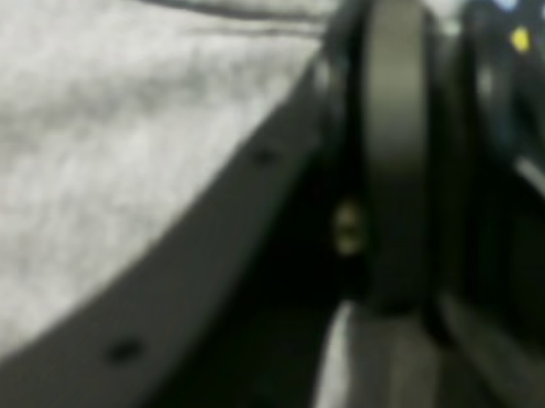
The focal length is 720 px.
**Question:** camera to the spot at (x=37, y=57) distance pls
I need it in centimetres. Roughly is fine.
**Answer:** Estimated at 14 cm.

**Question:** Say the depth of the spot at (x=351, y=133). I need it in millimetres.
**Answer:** The spot at (x=351, y=133) sits about 95 mm away.

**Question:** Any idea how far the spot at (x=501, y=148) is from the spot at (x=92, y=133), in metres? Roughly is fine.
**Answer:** ~0.08 m

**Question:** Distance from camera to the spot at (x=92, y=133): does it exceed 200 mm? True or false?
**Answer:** false

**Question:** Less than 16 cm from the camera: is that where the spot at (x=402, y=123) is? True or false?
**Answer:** true

